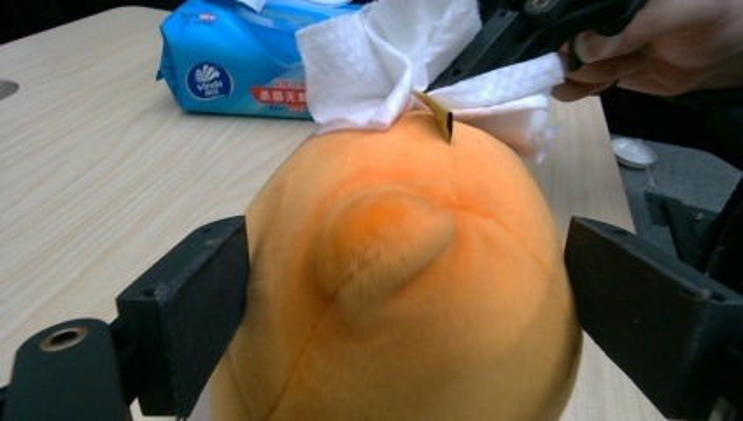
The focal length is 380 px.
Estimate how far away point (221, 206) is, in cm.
23.6
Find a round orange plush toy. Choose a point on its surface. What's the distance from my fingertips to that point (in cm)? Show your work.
Where the fingertips would meet: pixel (403, 236), depth ≈ 11.4 cm
Round orange plush toy: pixel (410, 320), depth ≈ 6.9 cm
Ahead = object depth - fingertip depth = 6.9 - 11.4 = -4.5 cm
Right of the fingertips ≈ -0.2 cm
Down from the fingertips ≈ 1.2 cm
Straight-line distance = √(ahead² + right² + down²) = √((-4.5)² + (-0.2)² + 1.2²) = 4.7 cm
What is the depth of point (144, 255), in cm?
20.6
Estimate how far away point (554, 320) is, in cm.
7.9
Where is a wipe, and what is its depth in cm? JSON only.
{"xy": [377, 51], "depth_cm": 10.5}
